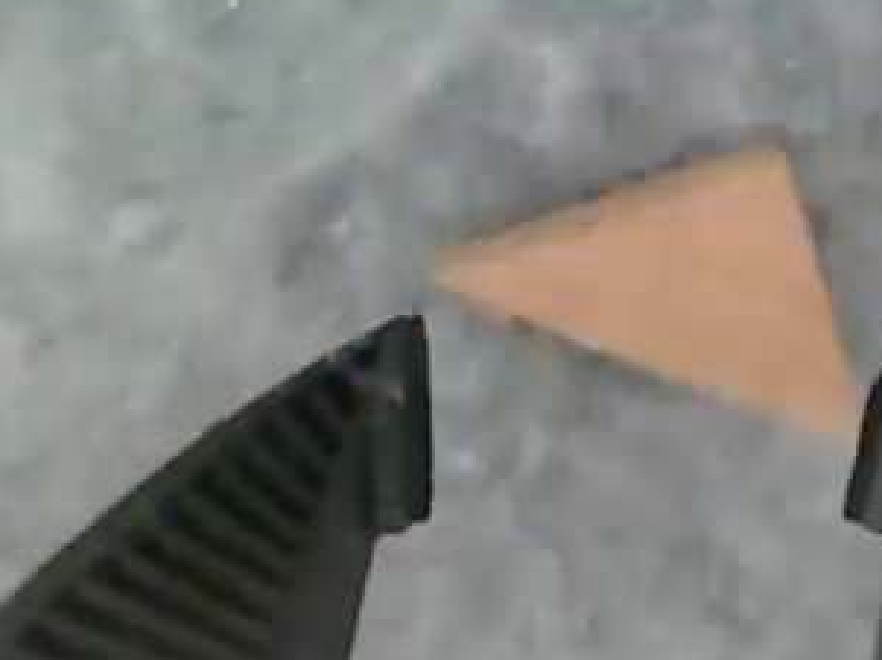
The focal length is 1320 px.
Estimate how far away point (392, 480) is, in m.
0.115
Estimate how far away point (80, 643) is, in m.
0.087
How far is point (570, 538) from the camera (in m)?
0.151
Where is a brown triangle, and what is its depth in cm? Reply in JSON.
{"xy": [696, 273], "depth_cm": 12.7}
